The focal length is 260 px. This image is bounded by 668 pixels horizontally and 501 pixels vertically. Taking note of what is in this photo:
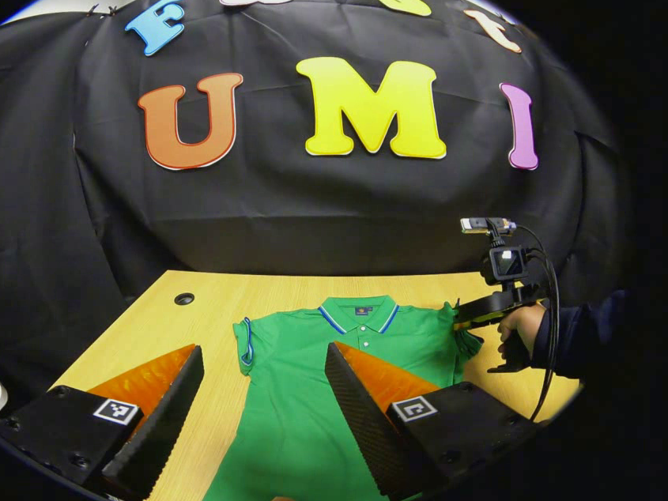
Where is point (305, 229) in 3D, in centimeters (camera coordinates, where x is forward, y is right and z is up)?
(60.5, -6.8, 5.7)

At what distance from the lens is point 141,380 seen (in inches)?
3.02

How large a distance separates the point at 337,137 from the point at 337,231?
0.249 meters

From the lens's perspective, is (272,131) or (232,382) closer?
(232,382)

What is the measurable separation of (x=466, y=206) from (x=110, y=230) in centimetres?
102.6

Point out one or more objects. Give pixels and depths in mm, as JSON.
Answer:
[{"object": "wooden table", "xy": [207, 314], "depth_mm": 490}, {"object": "green polo shirt", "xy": [310, 401], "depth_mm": 316}]

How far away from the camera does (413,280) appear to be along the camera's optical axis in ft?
2.138

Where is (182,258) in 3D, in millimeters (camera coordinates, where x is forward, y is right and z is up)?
(622, -426, -29)

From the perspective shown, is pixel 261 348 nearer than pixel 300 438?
No

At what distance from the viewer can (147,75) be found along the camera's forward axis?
40.8 cm

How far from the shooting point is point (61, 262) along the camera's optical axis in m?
0.399

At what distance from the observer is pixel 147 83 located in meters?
0.419

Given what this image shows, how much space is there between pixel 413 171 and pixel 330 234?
265mm

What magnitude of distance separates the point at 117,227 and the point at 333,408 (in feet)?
2.560

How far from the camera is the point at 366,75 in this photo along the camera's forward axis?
46.3 cm

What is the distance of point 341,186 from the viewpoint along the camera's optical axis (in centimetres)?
56.2

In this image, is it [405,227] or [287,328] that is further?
[405,227]

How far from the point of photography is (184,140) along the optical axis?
1.638 feet
